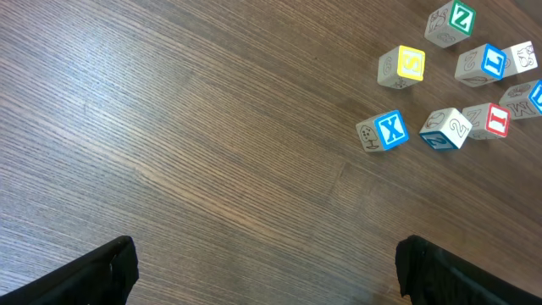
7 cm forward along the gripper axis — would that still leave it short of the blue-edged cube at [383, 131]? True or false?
true
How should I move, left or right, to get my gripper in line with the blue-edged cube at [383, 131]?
right
